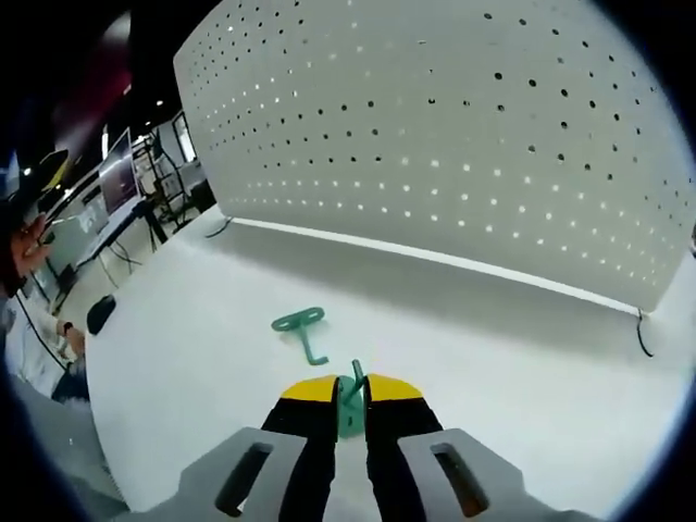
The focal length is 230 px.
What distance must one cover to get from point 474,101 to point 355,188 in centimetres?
14.1

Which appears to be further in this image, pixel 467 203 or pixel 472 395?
pixel 467 203

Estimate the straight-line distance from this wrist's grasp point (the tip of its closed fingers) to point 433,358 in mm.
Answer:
53

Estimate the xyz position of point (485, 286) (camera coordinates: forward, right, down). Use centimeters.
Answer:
(18.7, 12.4, 1.6)

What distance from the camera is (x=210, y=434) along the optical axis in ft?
0.385

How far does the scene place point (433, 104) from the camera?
130 mm

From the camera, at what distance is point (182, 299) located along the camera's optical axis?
0.245 metres

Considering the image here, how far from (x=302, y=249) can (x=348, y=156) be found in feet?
0.423

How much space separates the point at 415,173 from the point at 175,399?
0.298 meters

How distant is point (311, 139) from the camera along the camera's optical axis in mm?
202

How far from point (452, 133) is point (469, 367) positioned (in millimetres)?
171

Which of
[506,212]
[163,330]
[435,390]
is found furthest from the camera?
[163,330]

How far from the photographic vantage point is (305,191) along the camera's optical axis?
0.255 metres

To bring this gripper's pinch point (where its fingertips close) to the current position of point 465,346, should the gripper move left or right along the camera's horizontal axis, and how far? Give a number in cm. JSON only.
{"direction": "right", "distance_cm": 7.4}

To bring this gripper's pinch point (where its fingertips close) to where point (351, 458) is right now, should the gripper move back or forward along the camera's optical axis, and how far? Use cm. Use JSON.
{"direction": "back", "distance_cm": 2.2}

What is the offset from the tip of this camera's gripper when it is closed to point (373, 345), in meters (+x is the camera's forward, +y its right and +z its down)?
(0.040, 0.005, 0.002)

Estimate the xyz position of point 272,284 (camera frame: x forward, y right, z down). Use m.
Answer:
(0.239, -0.086, 0.016)

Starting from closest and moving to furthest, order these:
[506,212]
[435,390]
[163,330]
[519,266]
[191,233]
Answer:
1. [435,390]
2. [506,212]
3. [519,266]
4. [163,330]
5. [191,233]

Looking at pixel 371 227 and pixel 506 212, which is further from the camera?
pixel 371 227

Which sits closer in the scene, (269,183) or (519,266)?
(519,266)

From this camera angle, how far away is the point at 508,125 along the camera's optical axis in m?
0.110

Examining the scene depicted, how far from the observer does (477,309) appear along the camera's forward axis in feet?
0.564

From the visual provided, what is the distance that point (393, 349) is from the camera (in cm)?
16.1

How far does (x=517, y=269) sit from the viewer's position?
179mm

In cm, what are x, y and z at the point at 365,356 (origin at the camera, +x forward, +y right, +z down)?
(16.1, 1.0, 6.4)

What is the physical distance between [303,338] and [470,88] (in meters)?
0.227

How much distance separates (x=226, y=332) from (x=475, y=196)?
25.7 centimetres
